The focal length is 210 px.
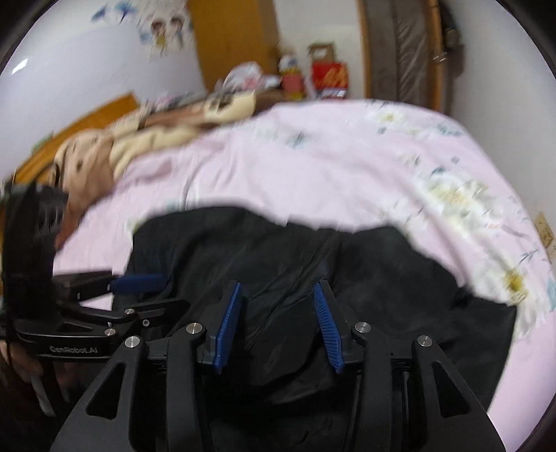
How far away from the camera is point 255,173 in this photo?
0.479 metres

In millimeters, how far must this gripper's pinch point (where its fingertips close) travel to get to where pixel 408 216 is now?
296

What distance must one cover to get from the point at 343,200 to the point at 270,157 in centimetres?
24.0

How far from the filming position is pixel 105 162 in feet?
1.837

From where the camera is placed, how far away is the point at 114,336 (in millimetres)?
75

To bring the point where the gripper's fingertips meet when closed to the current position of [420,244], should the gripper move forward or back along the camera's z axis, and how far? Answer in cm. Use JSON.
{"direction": "forward", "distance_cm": 14.6}

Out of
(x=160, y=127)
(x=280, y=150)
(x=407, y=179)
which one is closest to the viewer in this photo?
(x=407, y=179)

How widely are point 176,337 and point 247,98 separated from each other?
98.3cm

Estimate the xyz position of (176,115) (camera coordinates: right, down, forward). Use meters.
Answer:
(-0.450, -0.515, 0.762)

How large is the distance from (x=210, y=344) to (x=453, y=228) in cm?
35.0

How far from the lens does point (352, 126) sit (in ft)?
2.051

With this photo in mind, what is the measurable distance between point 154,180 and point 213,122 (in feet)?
1.293

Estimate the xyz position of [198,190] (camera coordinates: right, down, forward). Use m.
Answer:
(-0.186, -0.099, 0.467)

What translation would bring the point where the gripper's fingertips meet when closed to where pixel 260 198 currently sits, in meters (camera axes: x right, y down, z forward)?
(-0.037, -0.104, 0.285)

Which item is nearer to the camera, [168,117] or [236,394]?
[236,394]

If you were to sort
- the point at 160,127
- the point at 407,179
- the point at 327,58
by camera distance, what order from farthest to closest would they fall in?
the point at 327,58
the point at 160,127
the point at 407,179

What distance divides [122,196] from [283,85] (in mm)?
2030

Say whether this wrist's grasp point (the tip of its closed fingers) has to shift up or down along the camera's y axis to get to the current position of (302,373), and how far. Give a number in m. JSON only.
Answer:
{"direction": "down", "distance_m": 0.049}

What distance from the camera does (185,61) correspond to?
1.533m

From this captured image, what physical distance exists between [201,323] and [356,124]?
2.460 feet

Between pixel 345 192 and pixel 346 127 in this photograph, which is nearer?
pixel 345 192

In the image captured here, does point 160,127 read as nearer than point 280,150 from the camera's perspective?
No

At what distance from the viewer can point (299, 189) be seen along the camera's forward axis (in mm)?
420

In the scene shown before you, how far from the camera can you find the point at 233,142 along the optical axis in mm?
605

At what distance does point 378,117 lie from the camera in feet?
2.244

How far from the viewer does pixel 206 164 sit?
21.72 inches

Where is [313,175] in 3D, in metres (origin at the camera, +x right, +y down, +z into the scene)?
(0.074, -0.125, 0.446)
